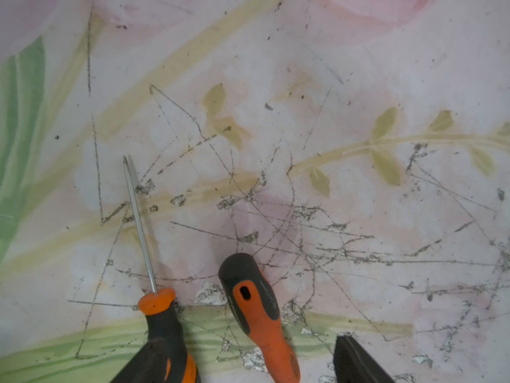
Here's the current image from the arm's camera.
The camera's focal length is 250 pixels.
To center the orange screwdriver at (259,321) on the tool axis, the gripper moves 0.5 centimeters right and 2.1 centimeters down.
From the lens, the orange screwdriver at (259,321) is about 13.2 centimeters away.
